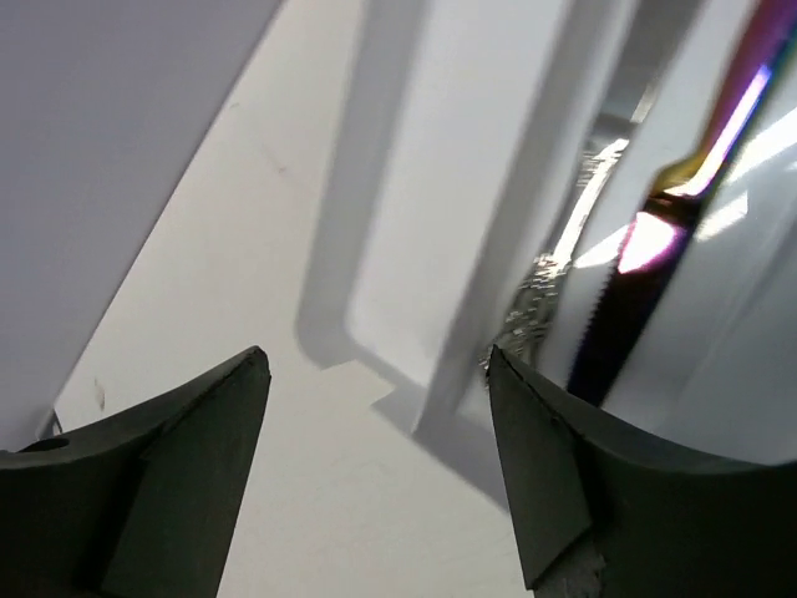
Does the ray from the fingers go within 0.016m of the tray @ (424, 224)? Nope
Does the ray from the fingers go within 0.04m of the iridescent knife @ (623, 338)? Nope
The tray @ (424, 224): still ahead of the fingertips after they advance 0.23m in the direction they face? Nope
